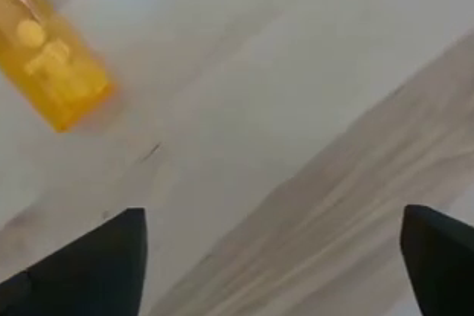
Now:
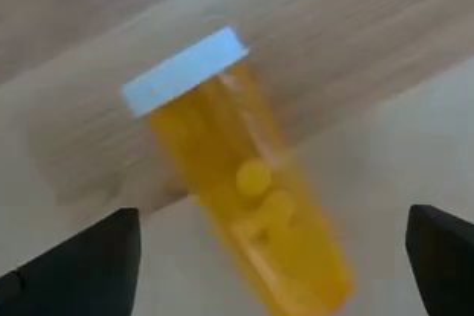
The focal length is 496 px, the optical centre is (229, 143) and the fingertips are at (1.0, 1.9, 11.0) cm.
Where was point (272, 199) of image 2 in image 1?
[48, 48]
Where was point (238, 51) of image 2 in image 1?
out of view
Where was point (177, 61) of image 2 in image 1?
out of view
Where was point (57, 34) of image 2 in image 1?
out of view
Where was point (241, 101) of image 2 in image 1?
out of view
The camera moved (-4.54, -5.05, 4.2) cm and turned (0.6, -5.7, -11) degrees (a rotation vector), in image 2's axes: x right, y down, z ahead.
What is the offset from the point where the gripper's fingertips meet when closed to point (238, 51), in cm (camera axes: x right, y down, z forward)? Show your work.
In image 1: out of view, so can't triangulate
Depth: about 10.0 cm
Right of the camera = (x - centre x) * depth / focal length = (238 - 229) * 10.0 / 496 = 0.2 cm
Down from the camera = (y - centre y) * depth / focal length = (51 - 143) * 10.0 / 496 = -1.9 cm
From the fingertips = (right, down, depth) - fingertips = (0.2, -1.9, 10.0) - (1.0, 1.9, 11.0) = (-0.8, -3.8, -1.0) cm
If I closed now, would that point be between the fingertips? no
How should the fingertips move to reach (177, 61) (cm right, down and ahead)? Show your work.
In image 1: out of view, so can't triangulate
Depth: about 9.6 cm
Right of the camera = (x - centre x) * depth / focal length = (177 - 229) * 9.6 / 496 = -1.0 cm
Down from the camera = (y - centre y) * depth / focal length = (61 - 143) * 9.6 / 496 = -1.6 cm
From the fingertips = (right, down, depth) - fingertips = (-1.0, -1.6, 9.6) - (1.0, 1.9, 11.0) = (-2.0, -3.5, -1.4) cm
If I closed now, would that point be between the fingertips? no
